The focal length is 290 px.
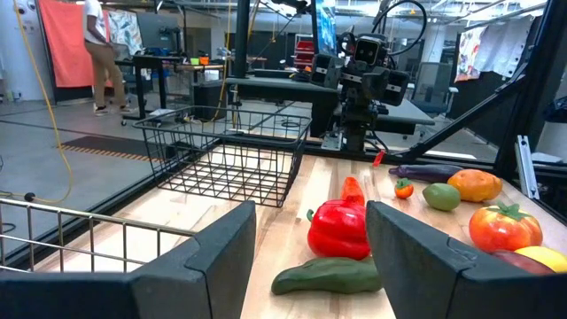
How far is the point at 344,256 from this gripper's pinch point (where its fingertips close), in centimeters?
24.9

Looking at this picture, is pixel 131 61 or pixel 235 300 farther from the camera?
pixel 131 61

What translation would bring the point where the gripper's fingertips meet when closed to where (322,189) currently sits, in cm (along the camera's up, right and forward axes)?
(-3.4, 6.2, 46.6)

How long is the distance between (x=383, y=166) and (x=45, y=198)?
8.640 ft

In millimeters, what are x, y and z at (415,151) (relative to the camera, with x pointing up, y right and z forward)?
(28, 324, 718)

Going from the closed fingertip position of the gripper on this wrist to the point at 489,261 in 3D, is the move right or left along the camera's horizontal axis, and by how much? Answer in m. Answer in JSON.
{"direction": "right", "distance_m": 0.034}

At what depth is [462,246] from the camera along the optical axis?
0.068 meters

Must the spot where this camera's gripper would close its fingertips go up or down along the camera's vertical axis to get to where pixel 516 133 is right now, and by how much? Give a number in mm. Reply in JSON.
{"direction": "up", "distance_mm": 86}

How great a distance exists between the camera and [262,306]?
297 millimetres

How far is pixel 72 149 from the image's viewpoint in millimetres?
3232

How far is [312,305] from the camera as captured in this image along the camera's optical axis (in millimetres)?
302

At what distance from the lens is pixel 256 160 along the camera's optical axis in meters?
0.698

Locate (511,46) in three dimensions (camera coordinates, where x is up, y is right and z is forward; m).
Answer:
(1.635, 3.184, 4.006)

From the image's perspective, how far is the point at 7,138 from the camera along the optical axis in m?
3.443

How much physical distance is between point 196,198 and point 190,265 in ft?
1.535

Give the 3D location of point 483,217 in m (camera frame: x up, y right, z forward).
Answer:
(-0.077, 0.276, 0.397)

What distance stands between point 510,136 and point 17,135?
487.3 cm

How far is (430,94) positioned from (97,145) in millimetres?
4463

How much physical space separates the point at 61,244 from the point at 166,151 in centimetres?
37.6

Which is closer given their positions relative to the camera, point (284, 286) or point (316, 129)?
point (284, 286)

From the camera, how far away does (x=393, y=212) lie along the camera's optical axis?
9.2 centimetres

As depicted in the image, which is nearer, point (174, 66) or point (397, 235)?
point (397, 235)

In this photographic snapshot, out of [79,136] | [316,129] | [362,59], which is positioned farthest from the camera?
[79,136]

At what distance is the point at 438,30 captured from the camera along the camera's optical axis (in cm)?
443.5

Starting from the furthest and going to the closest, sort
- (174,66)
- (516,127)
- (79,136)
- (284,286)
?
(174,66) > (79,136) > (516,127) > (284,286)

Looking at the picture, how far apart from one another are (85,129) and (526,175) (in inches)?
186.06

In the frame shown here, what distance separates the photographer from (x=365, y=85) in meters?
0.519
